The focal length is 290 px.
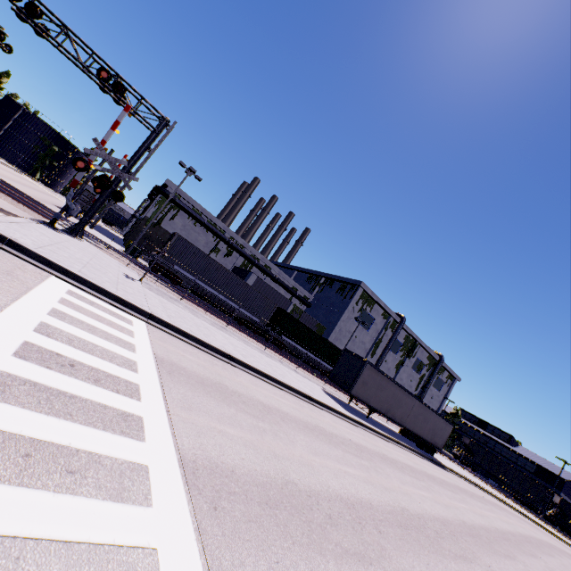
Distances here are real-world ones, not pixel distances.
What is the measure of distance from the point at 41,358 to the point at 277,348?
1109 inches

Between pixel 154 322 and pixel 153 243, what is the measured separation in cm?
3353

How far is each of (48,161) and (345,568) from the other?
91.1 m

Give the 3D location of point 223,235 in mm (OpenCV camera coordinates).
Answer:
(-9298, -7559, 42812)

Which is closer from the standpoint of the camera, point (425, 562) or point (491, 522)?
point (425, 562)

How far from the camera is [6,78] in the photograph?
2472 inches

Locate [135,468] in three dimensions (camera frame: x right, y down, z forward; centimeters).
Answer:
(-175, 214, 333)

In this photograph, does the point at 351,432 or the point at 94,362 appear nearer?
the point at 94,362

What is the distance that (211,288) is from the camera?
26.8 meters

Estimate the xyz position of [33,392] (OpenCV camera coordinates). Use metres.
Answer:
(-3.07, 1.30, 3.47)

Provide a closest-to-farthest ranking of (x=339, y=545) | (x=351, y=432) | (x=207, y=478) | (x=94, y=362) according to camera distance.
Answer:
(x=207, y=478)
(x=339, y=545)
(x=94, y=362)
(x=351, y=432)

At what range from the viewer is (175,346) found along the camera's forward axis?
910 cm

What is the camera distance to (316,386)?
2127 cm

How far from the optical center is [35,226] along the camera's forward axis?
1198 centimetres

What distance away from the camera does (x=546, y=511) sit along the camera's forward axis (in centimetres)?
4247

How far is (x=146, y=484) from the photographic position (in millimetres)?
3229

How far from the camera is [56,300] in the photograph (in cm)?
665

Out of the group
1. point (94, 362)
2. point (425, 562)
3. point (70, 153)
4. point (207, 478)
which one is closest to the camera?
point (207, 478)

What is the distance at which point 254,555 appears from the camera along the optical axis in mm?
3215

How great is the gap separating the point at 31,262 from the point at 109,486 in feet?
25.4

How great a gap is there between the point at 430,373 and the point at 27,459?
227ft

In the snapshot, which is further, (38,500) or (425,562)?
(425,562)

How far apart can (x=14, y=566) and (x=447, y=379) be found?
7670cm
